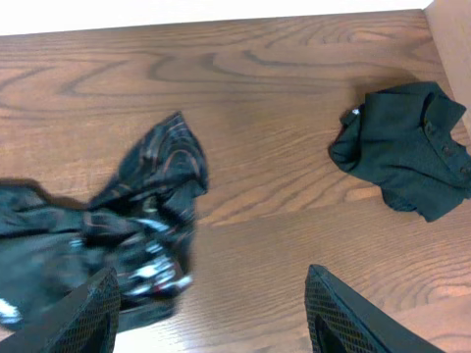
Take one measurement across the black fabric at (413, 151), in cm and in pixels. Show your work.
Physical span ~ 18.2 cm
Opposite edges: (381, 191), (454, 102)
Span in the image = sqrt((454 - 381)**2 + (191 - 102)**2) = 115 px
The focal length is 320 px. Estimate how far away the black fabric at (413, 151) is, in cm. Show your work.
Distance = focal length * physical span / span in the image = 320 * 18.2 / 115 = 50.6 cm
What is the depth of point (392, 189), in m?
0.499
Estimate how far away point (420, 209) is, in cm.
49.7
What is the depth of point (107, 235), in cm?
44.6
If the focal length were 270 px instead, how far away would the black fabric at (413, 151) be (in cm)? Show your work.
Distance = focal length * physical span / span in the image = 270 * 18.2 / 115 = 42.7 cm
